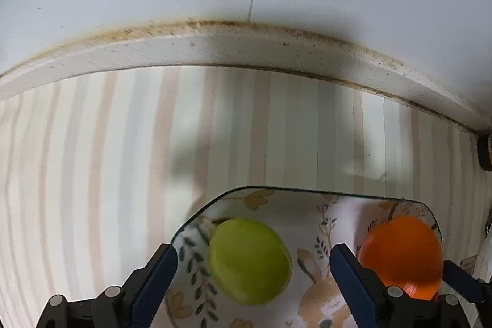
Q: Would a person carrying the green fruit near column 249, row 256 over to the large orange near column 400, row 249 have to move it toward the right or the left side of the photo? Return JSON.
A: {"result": "right"}
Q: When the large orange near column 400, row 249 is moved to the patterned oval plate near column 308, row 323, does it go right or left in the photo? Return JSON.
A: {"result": "left"}
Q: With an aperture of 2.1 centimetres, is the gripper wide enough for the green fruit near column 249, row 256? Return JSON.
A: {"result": false}
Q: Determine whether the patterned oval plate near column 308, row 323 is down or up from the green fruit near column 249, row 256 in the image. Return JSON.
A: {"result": "down"}
